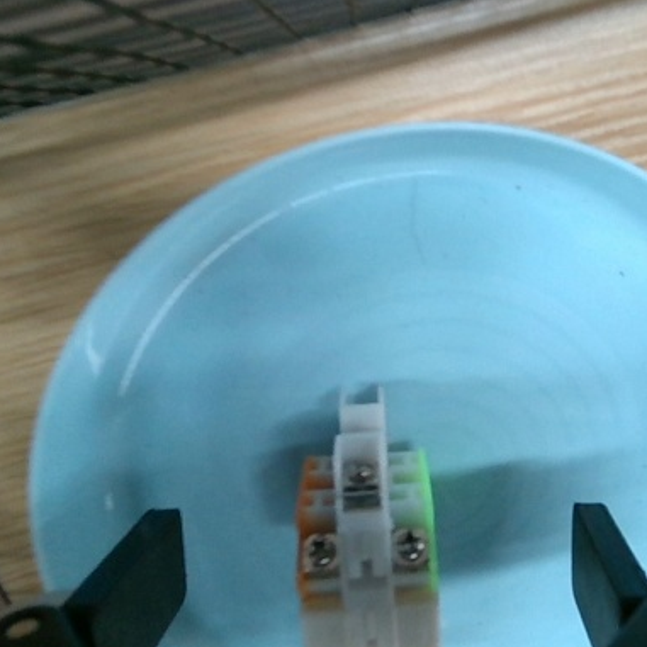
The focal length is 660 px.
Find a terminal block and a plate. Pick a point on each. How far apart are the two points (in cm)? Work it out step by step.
Terminal block: pixel (365, 537), depth: about 13.5 cm
Plate: pixel (554, 350), depth: about 16.9 cm
Difference in the image plane: about 5.7 cm
Depth difference = 16.9 - 13.5 = 3.4 cm
Total distance = sqrt(difference in the image plane^2 + depth difference^2) = sqrt(5.7^2 + 3.4^2) = 6.6 cm
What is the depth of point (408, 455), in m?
0.16
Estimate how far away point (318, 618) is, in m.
0.14
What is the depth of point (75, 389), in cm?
14.4
